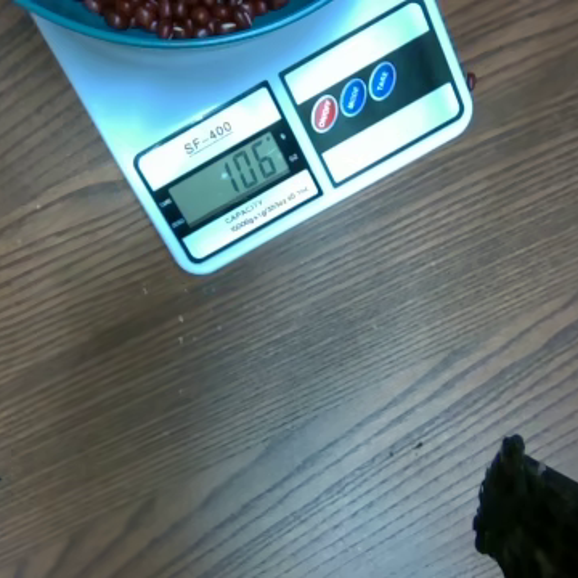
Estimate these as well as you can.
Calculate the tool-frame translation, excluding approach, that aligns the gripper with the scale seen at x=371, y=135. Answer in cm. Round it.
Go 6 centimetres to the right and 3 centimetres up.
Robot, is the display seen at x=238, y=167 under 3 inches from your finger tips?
no
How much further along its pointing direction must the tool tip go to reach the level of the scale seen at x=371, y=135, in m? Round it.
About 0.17 metres along the axis.
